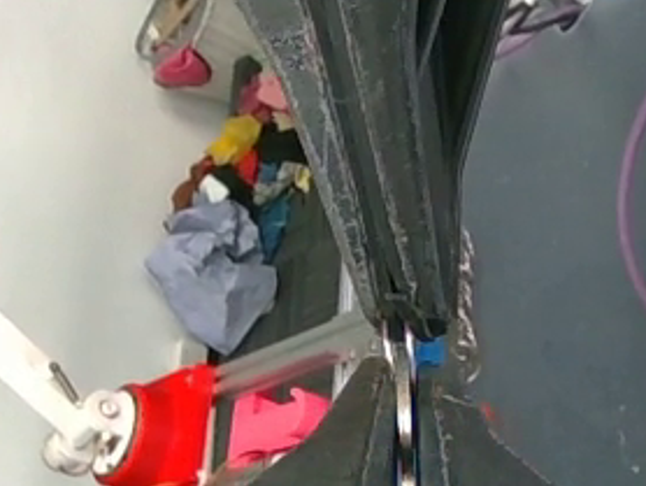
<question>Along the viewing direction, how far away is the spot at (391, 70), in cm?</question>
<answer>12.3 cm</answer>
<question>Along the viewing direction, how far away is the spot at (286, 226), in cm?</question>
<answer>257.1 cm</answer>
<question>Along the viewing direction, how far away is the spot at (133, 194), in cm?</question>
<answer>260.3 cm</answer>
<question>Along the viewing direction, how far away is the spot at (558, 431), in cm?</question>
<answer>65.5 cm</answer>
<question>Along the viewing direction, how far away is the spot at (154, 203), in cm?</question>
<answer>262.9 cm</answer>
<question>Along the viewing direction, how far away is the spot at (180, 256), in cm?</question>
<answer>248.8 cm</answer>
